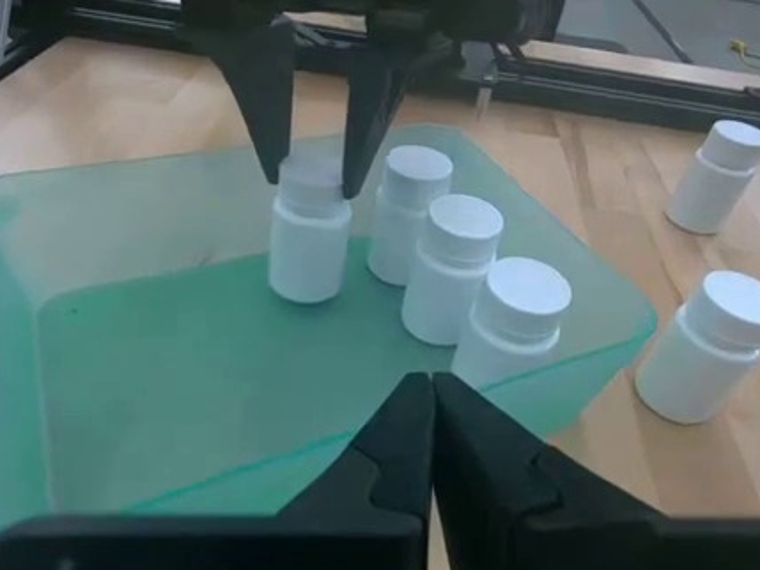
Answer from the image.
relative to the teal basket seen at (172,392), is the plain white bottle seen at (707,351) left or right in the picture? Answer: right
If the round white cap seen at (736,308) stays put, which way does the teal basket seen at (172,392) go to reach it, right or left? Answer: right
